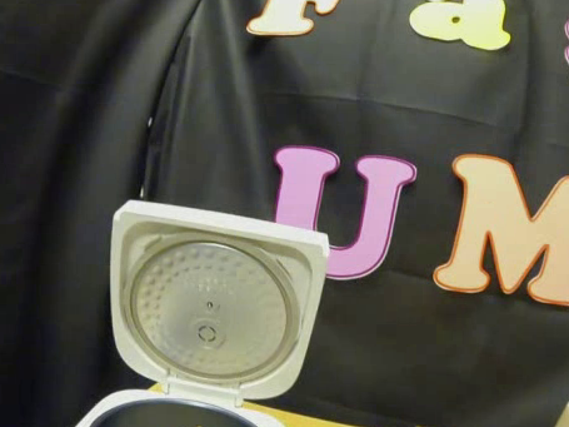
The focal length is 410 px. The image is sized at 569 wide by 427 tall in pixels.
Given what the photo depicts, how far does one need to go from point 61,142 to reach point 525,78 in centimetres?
95.1

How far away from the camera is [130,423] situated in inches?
14.64

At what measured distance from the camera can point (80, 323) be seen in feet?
2.438

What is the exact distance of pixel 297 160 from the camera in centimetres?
86.9

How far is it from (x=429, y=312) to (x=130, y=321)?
0.582 meters

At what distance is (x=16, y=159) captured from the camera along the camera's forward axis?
0.591m

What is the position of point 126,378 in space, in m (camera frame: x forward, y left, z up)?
(0.834, 0.390, -0.436)

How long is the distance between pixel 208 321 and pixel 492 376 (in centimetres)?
62.8

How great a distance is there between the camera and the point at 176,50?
0.891 m

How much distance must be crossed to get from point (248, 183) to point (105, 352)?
1.789 ft

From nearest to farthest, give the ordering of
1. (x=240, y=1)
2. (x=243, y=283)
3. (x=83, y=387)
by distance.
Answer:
(x=243, y=283)
(x=83, y=387)
(x=240, y=1)

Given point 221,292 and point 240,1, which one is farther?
point 240,1

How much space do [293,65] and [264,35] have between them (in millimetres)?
143

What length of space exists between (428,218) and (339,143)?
261mm

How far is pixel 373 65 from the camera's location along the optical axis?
0.833 meters

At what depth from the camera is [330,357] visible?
0.812m

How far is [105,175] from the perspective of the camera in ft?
2.569

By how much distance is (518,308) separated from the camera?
2.235 feet

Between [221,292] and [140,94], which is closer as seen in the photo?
[221,292]

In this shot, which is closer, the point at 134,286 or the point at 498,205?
the point at 134,286

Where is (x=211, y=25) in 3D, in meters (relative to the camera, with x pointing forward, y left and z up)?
(0.929, 0.195, 0.560)

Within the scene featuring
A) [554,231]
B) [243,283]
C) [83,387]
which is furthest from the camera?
[83,387]

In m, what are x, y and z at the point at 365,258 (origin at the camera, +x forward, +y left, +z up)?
(0.793, -0.165, -0.102)
